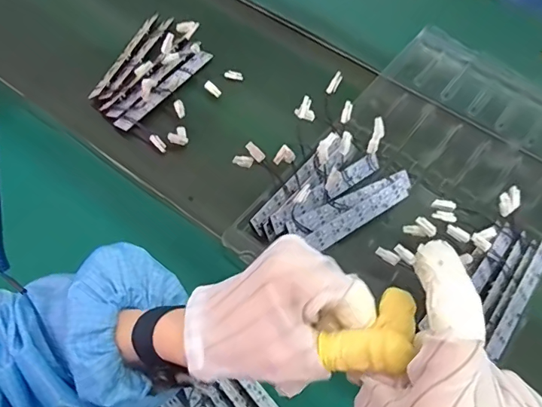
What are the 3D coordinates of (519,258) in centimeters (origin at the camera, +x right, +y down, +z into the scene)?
(28.4, 6.7, 55.1)

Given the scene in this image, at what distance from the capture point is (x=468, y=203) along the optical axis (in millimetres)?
610

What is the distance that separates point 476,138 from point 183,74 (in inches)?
16.61

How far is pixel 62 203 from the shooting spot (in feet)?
2.44

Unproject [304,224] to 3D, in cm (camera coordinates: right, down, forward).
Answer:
(3.6, 2.6, 52.0)

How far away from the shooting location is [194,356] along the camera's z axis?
0.23m

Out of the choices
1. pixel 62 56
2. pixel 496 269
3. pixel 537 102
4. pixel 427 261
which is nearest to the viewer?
pixel 427 261

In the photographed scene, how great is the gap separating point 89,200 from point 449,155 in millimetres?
573

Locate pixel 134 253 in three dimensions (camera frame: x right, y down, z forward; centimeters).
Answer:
(-11.0, 4.0, 34.3)

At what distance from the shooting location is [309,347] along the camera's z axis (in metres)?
0.21

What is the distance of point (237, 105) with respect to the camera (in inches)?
25.74

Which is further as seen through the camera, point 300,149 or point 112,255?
point 300,149

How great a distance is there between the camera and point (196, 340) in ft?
0.75

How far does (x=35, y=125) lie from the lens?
65.4cm

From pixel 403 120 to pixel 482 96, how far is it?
0.460 feet

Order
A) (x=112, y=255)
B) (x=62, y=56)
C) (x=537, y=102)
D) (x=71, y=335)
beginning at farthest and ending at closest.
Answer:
(x=537, y=102) → (x=62, y=56) → (x=112, y=255) → (x=71, y=335)

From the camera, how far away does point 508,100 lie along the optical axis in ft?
2.36

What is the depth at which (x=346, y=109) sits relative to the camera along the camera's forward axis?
1.981 feet

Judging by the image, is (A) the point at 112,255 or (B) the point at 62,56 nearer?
(A) the point at 112,255

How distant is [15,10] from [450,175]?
1.923 ft

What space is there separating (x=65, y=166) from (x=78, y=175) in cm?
2.7

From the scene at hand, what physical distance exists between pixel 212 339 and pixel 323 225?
0.32m

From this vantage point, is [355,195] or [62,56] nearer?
[355,195]
